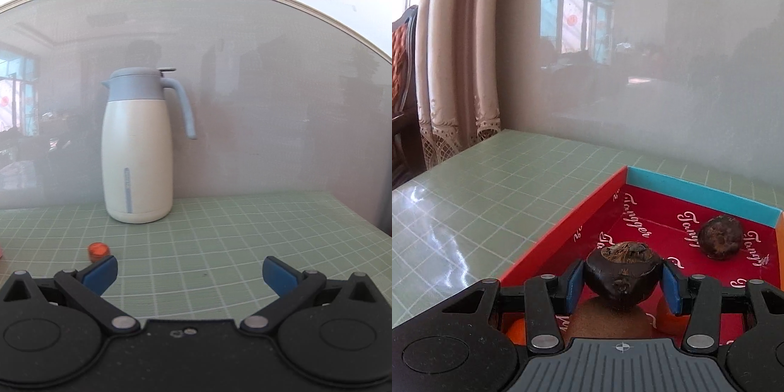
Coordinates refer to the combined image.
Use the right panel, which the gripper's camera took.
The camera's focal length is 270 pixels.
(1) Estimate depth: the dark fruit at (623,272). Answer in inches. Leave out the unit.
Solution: 4.8
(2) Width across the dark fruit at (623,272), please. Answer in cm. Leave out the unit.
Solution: 3.7
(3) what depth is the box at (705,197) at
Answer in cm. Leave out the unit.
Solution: 24.5
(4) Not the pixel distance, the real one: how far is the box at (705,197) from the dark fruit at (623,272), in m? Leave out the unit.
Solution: 0.150
